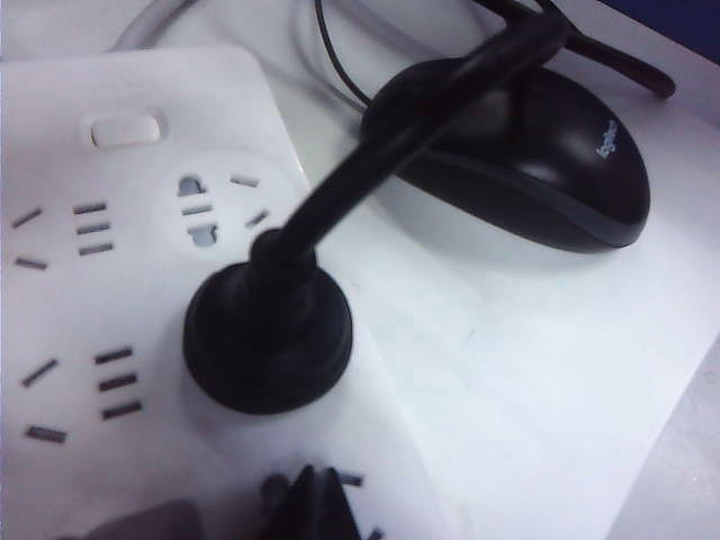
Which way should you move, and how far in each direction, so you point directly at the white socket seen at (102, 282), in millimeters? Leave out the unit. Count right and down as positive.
(-52, -20)
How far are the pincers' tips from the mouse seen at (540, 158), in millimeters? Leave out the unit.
112
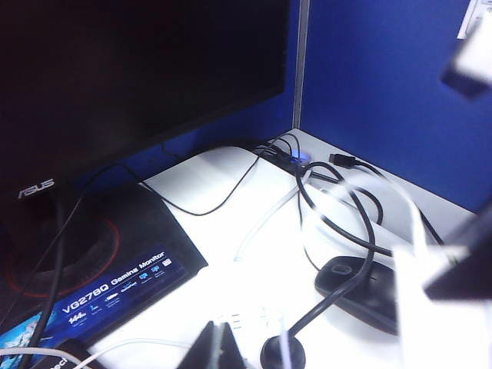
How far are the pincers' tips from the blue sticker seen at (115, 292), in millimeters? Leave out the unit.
300
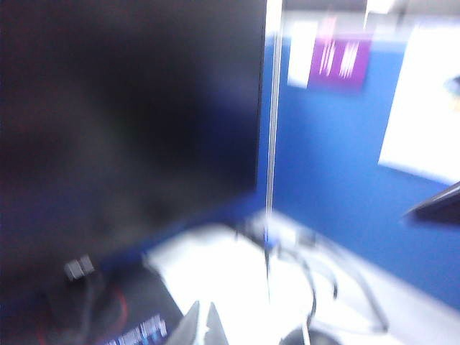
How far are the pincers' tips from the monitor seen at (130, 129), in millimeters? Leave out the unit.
324
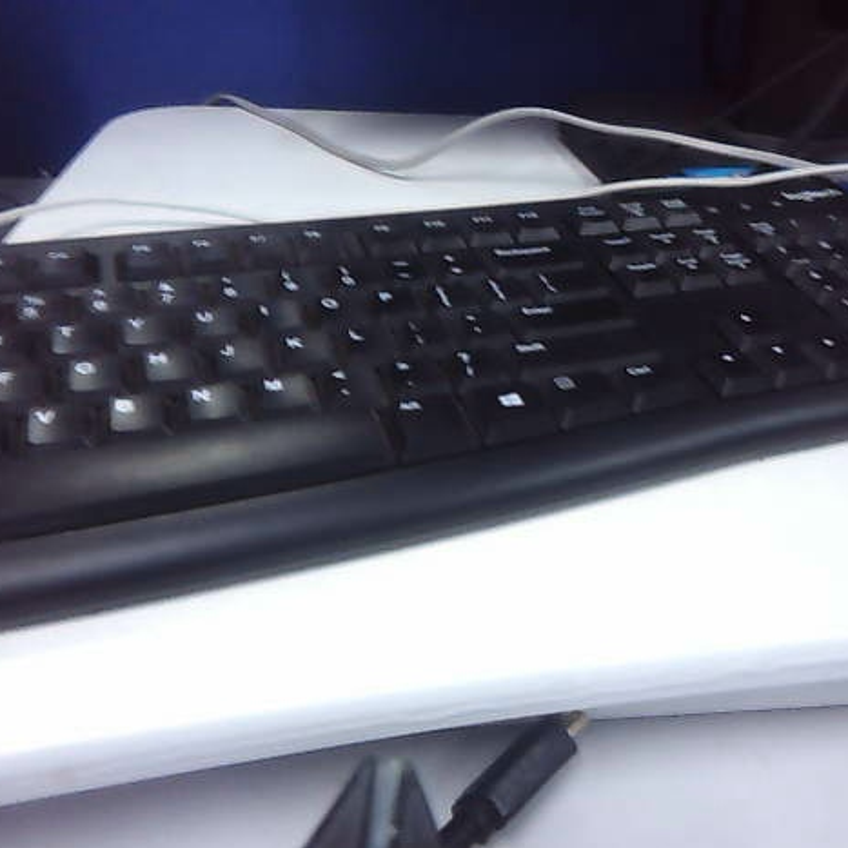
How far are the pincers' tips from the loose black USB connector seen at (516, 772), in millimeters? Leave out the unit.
104
